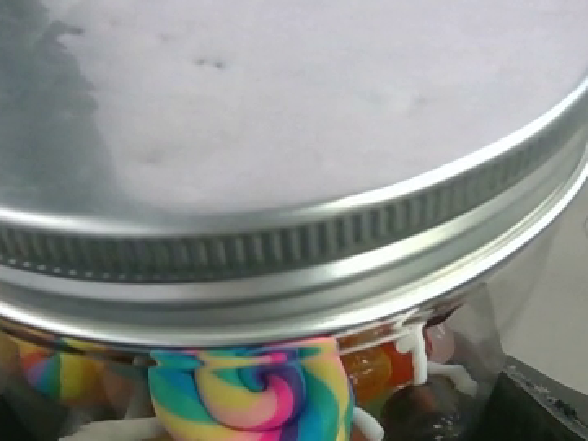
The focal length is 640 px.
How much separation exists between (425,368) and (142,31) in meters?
0.048

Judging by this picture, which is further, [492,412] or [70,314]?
[492,412]

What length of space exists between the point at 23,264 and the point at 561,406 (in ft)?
0.276

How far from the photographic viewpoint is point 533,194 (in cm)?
5.8

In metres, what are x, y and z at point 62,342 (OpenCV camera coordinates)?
(-0.021, 0.011, 0.055)

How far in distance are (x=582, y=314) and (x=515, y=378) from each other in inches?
2.54

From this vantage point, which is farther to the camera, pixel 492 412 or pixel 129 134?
pixel 492 412

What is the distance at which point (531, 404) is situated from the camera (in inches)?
4.00

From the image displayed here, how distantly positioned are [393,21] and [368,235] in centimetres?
2.6

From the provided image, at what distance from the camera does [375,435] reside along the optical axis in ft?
0.261

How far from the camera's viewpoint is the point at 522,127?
0.053m

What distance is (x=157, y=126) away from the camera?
0.053m

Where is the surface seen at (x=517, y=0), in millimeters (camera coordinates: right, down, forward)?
(22, -22, 66)

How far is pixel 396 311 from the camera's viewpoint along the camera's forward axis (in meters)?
0.055

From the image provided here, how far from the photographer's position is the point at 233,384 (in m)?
0.060

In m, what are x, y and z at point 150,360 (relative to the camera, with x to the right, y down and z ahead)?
(-0.013, 0.013, 0.056)

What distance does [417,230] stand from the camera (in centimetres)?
5.2

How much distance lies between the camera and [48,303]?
5.2 cm

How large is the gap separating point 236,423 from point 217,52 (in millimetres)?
37
